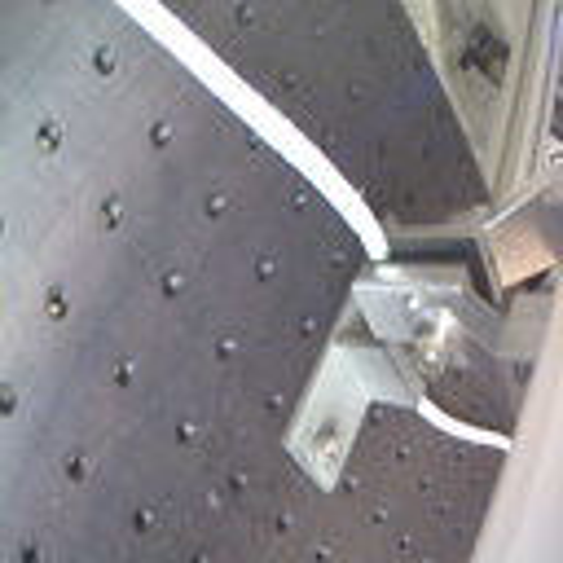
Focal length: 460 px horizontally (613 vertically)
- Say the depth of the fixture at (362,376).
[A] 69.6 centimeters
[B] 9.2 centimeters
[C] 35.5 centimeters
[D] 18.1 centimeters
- [D] 18.1 centimeters
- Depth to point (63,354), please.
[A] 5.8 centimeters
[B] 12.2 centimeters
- [B] 12.2 centimeters
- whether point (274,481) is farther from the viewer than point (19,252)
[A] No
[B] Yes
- [B] Yes
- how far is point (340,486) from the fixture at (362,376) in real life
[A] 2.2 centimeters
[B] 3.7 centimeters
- [B] 3.7 centimeters
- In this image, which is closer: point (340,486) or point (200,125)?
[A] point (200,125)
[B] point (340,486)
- [A] point (200,125)
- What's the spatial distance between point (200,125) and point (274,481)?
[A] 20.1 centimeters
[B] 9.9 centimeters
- [B] 9.9 centimeters
